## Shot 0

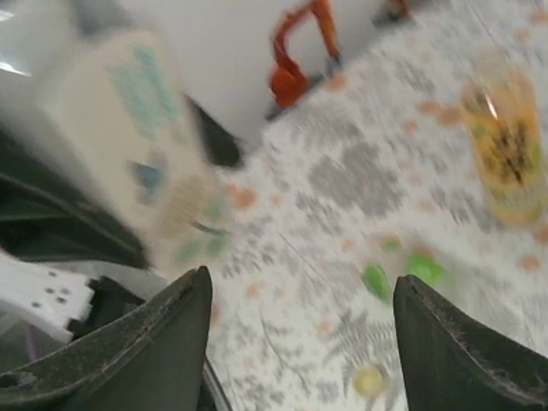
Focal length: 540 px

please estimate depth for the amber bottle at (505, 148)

18.3 inches

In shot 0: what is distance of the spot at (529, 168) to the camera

19.2 inches

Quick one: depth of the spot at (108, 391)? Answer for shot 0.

3.0 inches

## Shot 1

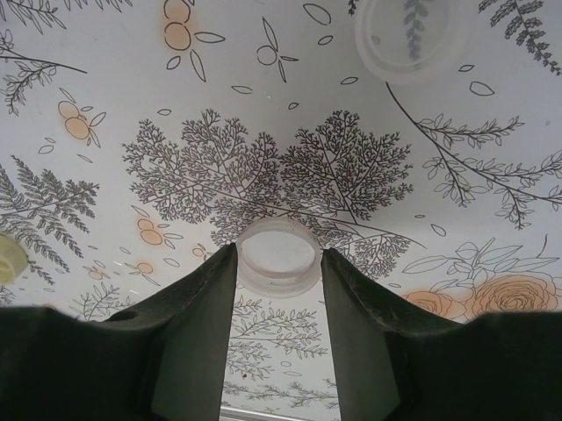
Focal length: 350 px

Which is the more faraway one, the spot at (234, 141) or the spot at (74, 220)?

The spot at (74, 220)

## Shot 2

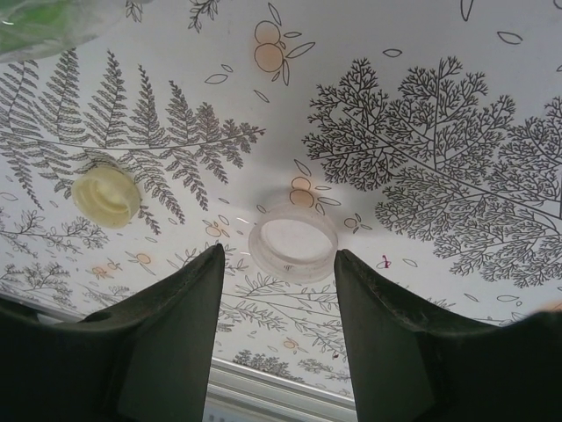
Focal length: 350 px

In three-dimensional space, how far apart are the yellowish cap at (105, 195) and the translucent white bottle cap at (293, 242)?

3.8 inches

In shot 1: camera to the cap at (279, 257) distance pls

6.6 inches

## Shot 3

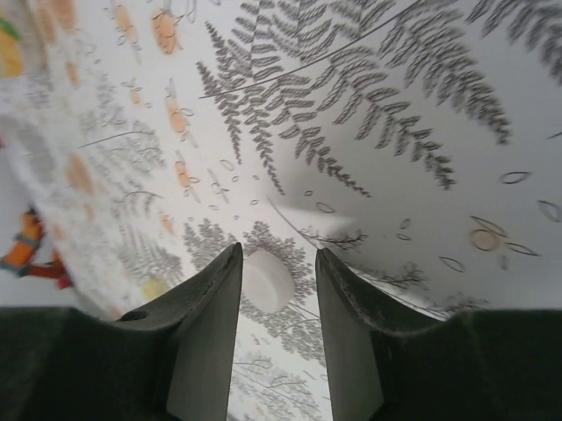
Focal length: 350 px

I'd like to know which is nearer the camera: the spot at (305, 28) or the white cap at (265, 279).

The spot at (305, 28)

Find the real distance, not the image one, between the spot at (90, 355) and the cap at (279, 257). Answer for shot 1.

5.0 inches

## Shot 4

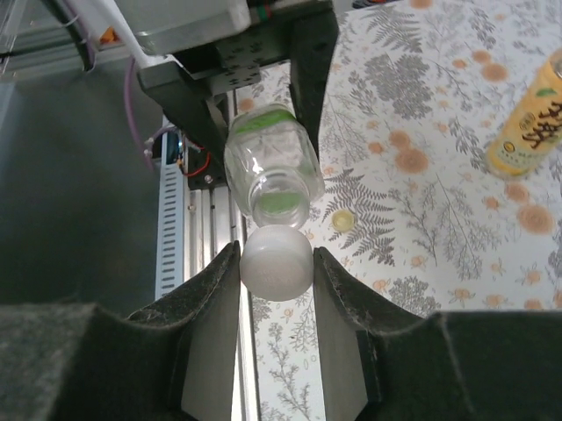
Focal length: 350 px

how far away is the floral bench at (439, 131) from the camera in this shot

20.6 inches

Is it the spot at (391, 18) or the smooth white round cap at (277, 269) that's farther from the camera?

The spot at (391, 18)

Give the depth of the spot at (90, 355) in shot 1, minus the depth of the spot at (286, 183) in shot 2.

-4.2 inches

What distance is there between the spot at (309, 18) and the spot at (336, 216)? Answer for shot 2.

3.1 inches

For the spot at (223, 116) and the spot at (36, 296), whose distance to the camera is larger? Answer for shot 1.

The spot at (36, 296)

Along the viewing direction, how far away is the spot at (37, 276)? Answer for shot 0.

21.6 inches

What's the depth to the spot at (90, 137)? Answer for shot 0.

7.1 inches

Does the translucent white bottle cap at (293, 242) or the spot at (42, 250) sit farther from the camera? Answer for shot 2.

The spot at (42, 250)

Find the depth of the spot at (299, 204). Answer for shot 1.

5.9 inches

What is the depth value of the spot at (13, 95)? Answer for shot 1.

5.5 inches

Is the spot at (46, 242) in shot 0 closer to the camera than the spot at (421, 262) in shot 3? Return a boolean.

False

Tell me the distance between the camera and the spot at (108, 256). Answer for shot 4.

20.2 inches

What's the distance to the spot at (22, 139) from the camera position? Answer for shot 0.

7.8 inches

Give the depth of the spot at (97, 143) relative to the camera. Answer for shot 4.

24.3 inches

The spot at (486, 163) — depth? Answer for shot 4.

19.0 inches

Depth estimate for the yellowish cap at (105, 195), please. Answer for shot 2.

6.9 inches

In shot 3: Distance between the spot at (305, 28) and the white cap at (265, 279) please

4.8 inches

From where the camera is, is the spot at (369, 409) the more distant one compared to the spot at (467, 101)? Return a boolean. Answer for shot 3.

False

